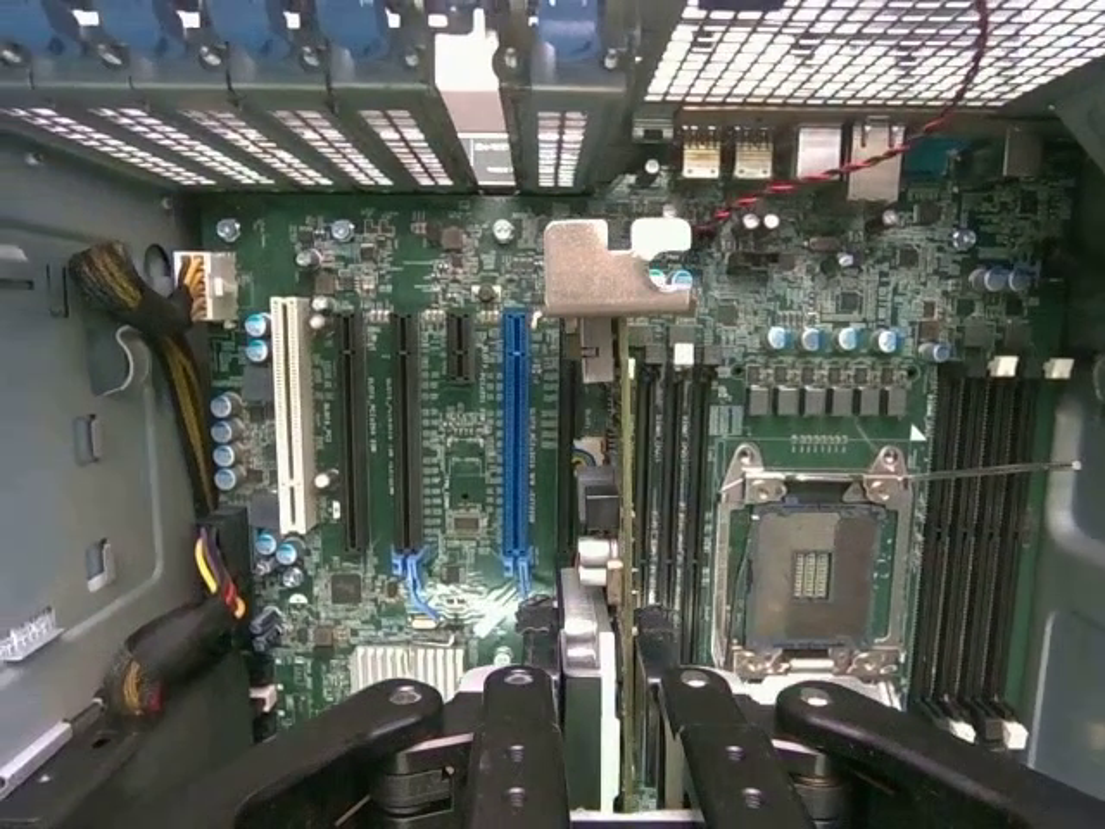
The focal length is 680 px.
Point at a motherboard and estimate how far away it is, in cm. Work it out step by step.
Pixel: (427, 436)
Edge pixels: (218, 474), (1049, 434)
Size in the image = √((1049 − 218)² + (474 − 434)²) = 832 px
Real size ≈ 31.7 cm
Distance = focal length × real size / size in the image = 680 × 31.7 / 832 = 25.9 cm
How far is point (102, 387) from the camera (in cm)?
20.3
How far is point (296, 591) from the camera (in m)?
0.265
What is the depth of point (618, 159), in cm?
23.7
